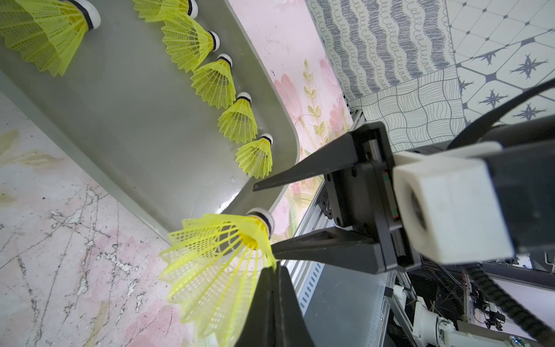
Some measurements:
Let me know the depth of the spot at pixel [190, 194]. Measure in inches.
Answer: 11.1
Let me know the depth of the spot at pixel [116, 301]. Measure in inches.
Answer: 8.7
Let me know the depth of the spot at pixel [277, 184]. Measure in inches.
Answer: 5.7
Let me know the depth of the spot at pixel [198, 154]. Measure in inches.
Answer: 11.6
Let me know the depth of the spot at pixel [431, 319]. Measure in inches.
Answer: 32.0
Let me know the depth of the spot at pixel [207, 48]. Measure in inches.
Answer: 10.8
